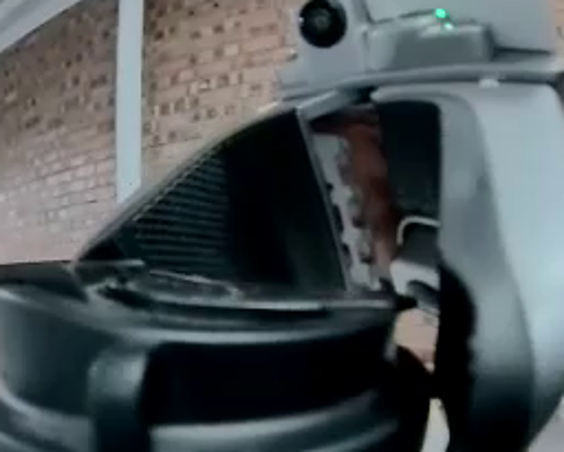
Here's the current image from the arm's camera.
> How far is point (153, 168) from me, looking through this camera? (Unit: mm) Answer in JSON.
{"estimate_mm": 1279}
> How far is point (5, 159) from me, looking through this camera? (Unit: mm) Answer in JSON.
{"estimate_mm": 1501}
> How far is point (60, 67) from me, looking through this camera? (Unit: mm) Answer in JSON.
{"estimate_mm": 1448}
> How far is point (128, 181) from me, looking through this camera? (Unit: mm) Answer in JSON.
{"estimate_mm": 1137}
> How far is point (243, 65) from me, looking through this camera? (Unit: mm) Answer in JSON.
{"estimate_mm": 1235}
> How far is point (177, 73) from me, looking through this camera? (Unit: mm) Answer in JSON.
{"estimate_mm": 1293}
